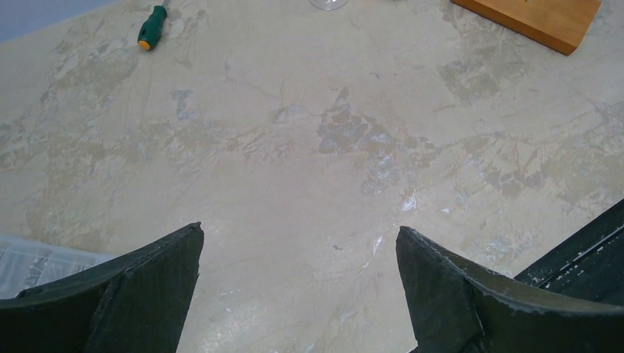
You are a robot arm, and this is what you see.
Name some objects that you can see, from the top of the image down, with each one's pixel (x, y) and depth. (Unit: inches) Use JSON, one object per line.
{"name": "green screwdriver", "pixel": [150, 32], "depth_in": 19.3}
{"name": "clear plastic tray", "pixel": [24, 264], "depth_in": 14.3}

